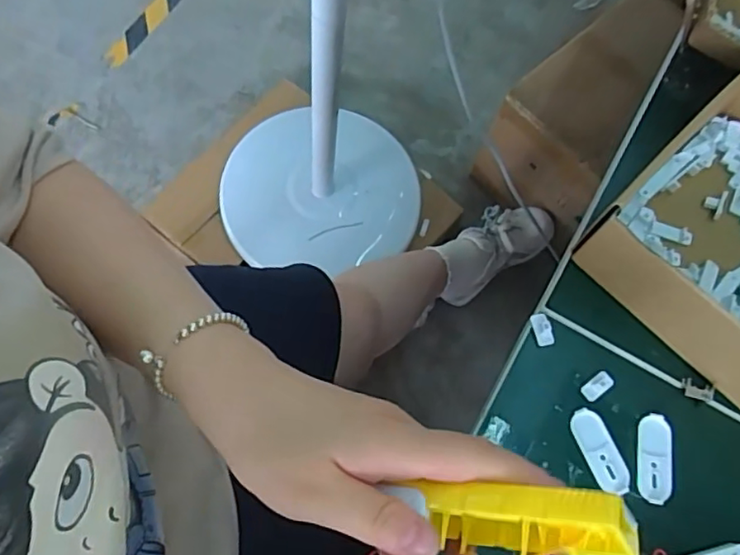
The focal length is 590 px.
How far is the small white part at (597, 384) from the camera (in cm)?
36.2
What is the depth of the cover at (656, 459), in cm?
34.7
